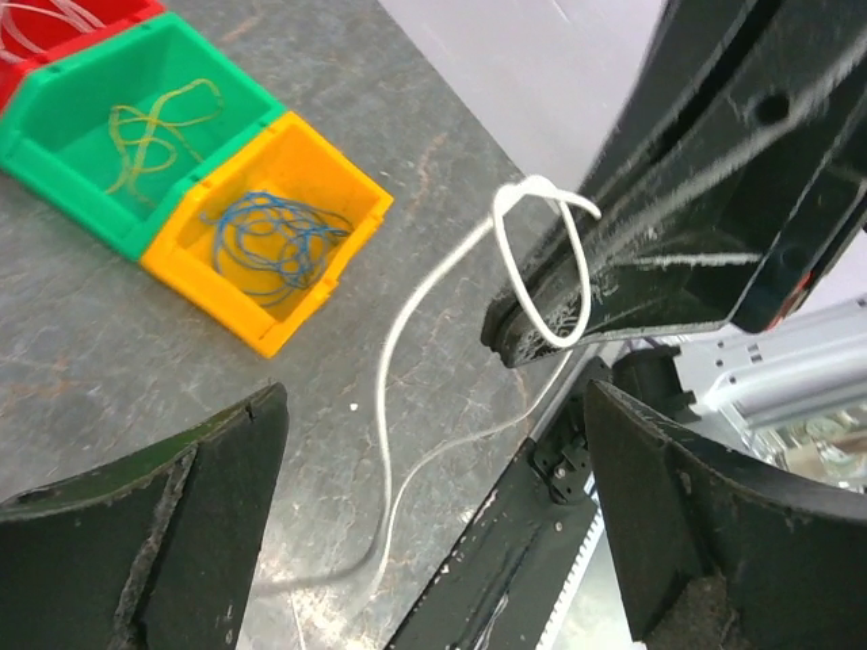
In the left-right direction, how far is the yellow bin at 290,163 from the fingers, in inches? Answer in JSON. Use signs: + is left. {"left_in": 5.3}
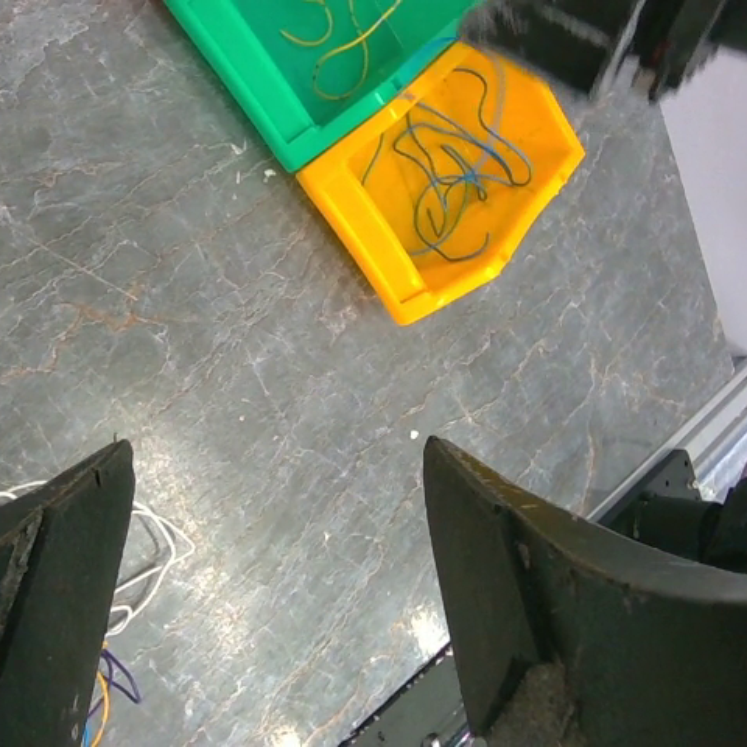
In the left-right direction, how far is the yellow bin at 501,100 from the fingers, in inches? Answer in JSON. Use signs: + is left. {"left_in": -6.2}
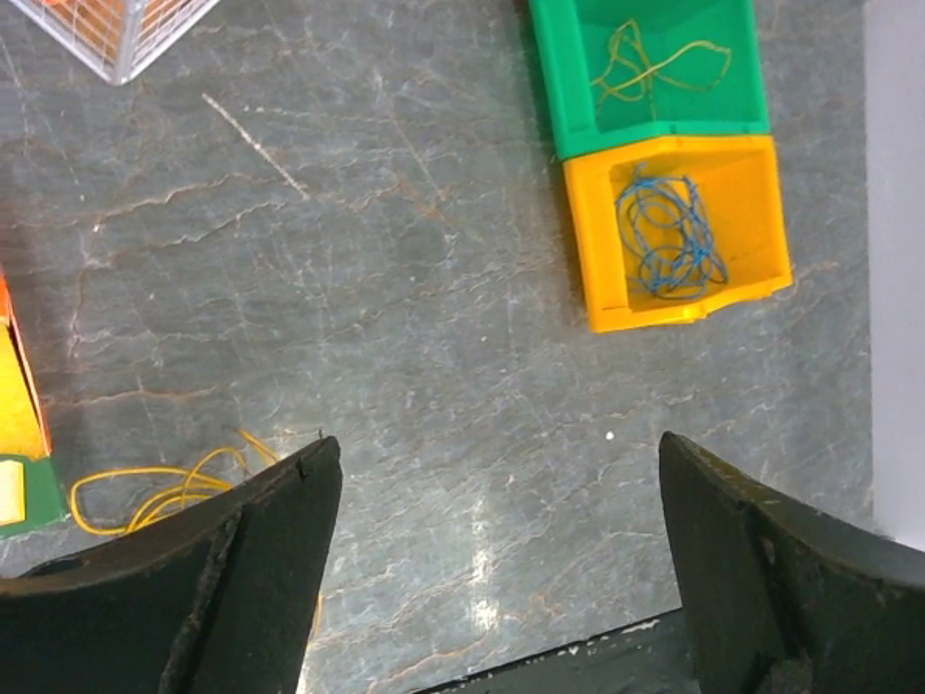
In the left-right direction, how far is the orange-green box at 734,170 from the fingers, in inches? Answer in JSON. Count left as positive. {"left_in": -7.4}
